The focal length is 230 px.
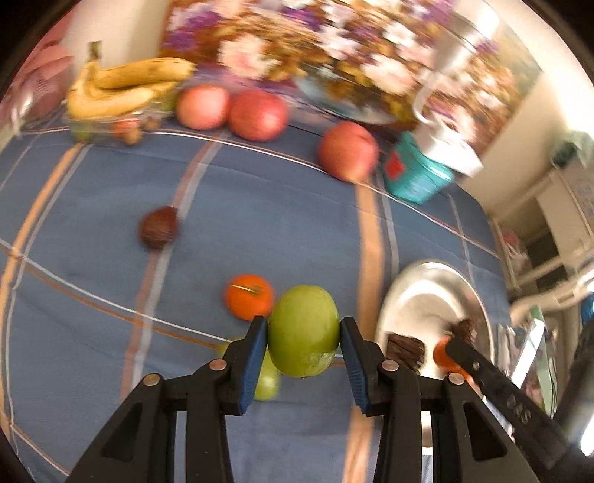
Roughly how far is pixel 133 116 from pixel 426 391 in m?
0.325

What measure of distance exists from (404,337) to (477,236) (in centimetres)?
34.8

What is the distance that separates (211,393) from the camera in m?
0.060

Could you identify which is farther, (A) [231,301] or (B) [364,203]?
(B) [364,203]

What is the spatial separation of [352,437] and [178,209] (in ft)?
0.891

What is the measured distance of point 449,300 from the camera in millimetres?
260

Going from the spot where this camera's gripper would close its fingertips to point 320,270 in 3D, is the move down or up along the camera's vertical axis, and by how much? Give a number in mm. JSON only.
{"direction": "up", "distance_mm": 26}

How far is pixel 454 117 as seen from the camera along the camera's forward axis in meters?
0.246

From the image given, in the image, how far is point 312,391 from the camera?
170mm

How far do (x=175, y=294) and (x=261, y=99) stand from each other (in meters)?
0.236

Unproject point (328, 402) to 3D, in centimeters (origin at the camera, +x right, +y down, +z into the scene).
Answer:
(2.4, 12.2, 17.0)

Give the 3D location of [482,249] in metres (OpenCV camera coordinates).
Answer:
(0.374, -0.024, 0.361)

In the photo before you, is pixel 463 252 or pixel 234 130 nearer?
pixel 234 130

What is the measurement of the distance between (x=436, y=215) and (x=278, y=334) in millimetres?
350

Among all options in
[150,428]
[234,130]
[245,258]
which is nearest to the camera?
[150,428]

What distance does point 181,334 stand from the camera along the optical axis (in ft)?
0.512

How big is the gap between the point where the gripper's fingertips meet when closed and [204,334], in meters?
0.086

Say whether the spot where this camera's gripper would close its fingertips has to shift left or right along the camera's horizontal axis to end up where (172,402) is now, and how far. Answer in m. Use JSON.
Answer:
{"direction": "left", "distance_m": 0.045}

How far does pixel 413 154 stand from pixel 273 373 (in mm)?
298

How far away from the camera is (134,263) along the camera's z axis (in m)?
0.161

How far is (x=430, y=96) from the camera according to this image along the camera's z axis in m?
0.230

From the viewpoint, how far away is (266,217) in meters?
0.218

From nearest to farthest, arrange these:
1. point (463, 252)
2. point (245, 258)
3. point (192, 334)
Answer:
point (192, 334) < point (245, 258) < point (463, 252)

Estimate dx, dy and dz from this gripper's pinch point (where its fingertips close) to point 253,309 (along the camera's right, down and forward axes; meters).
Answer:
(-0.034, 0.000, 0.031)

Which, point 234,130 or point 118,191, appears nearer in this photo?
point 118,191

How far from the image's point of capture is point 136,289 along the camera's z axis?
6.08 inches

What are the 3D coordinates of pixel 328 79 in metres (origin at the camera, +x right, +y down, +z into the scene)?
(0.038, -0.248, 0.238)
